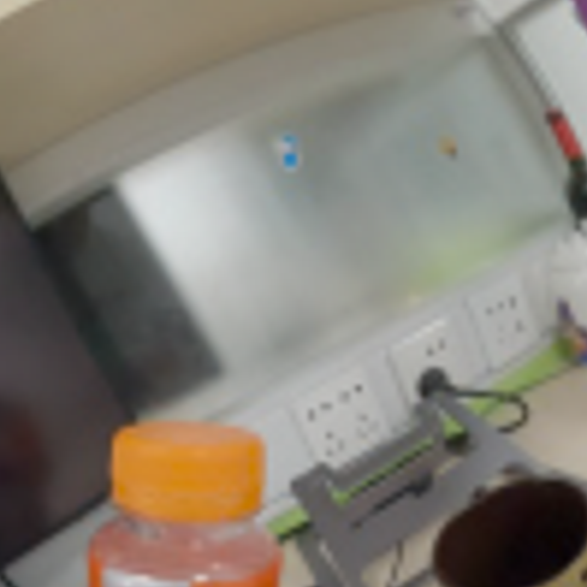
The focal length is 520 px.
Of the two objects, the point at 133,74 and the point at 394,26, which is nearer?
the point at 133,74

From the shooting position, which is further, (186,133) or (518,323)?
(518,323)

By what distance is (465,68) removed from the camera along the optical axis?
0.615 metres

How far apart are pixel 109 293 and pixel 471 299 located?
38.3 cm

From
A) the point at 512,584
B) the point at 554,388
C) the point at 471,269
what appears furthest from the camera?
the point at 471,269

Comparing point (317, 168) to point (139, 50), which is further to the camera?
point (317, 168)

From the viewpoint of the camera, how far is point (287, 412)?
496 mm

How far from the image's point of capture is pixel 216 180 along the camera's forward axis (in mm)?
522

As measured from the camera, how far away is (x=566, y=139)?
560 mm

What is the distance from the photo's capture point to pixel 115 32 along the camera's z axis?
33.9cm

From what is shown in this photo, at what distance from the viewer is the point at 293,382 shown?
51.3cm

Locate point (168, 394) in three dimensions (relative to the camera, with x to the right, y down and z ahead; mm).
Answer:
(-125, 100, 504)

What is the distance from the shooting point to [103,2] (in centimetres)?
29.2

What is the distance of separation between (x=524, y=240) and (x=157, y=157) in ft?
1.485

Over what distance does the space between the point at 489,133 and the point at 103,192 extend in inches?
18.69

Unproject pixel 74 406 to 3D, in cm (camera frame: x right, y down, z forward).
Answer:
(-18.1, 8.9, 39.5)

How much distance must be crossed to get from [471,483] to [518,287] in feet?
0.913

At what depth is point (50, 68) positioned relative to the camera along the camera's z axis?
0.331 meters

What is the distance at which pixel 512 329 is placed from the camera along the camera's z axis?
0.573 m

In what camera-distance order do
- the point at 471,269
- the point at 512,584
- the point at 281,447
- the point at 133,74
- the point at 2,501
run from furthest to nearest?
the point at 471,269, the point at 281,447, the point at 133,74, the point at 2,501, the point at 512,584

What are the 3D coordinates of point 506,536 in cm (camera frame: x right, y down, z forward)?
(13.0, 12.7, 25.7)

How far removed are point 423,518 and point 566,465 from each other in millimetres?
156

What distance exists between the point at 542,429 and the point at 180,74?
1.647 feet
